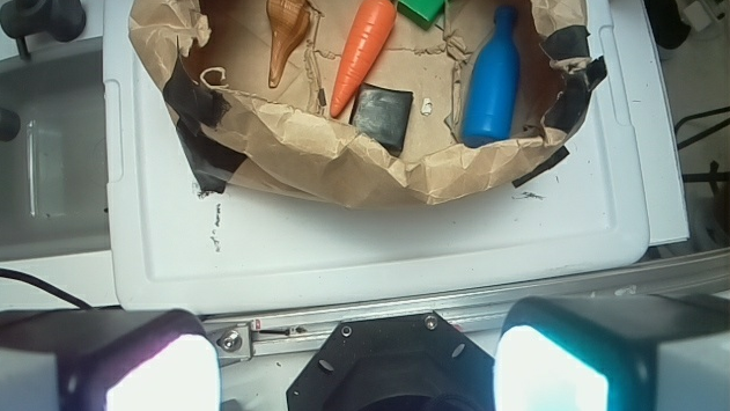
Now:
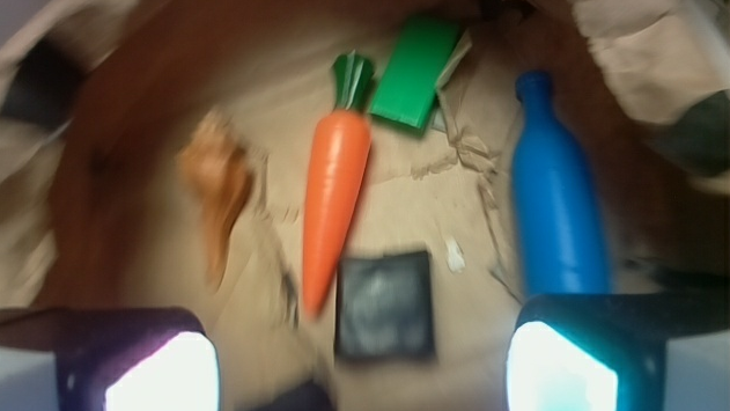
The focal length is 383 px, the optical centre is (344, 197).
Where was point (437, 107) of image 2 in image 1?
[442, 12]
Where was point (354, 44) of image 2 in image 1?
out of view
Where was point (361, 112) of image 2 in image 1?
[393, 1]
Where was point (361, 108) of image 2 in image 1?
out of view
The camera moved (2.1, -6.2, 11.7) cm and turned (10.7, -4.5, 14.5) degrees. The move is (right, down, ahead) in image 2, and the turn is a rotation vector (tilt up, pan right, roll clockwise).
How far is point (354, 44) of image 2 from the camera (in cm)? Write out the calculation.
Match in image 1: out of view, so can't triangulate
Estimated depth ~ 23.1 cm
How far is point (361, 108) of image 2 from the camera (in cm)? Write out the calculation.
Match in image 1: out of view, so can't triangulate
Estimated depth ~ 21.7 cm
